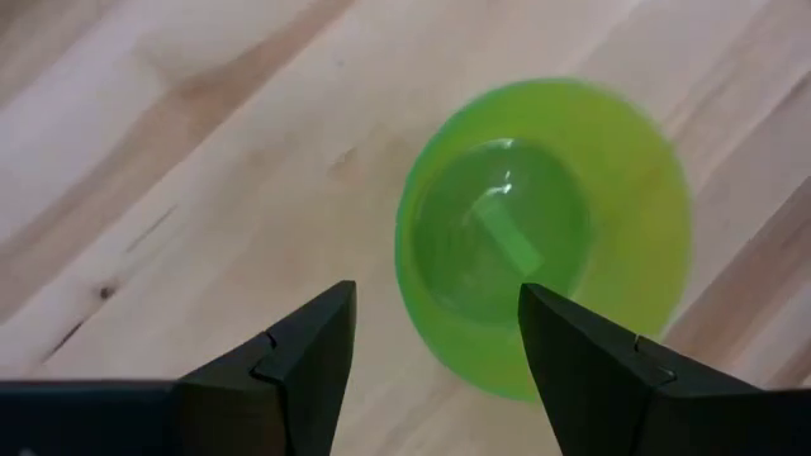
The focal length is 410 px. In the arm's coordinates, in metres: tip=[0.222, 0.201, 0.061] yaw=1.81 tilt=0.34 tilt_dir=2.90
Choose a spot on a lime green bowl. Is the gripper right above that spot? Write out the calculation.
Lime green bowl: at (545, 202)
Spot straight below the gripper: (405, 266)
Offset right in the image ≈ 0.068 m
Offset up in the image ≈ 0.029 m
Image right, in the arm's axes = (cos(yaw), sin(yaw)) = (cos(1.81), sin(1.81)) = (-0.237, 0.972)
Image up, in the arm's axes = (-sin(yaw), cos(yaw)) = (-0.972, -0.237)
Move = offset right × image right + offset up × image up = 0.068 × (-0.237, 0.972) + 0.029 × (-0.972, -0.237) = (-0.044, 0.059) m
Goal = tip + move = (0.222, 0.201) + (-0.044, 0.059) = (0.178, 0.260) m
Distance to move = √((-0.044)² + 0.059²) = 0.074 m
Lined up (within 0.02 m)? 0.074 ≥ 0.02, so no
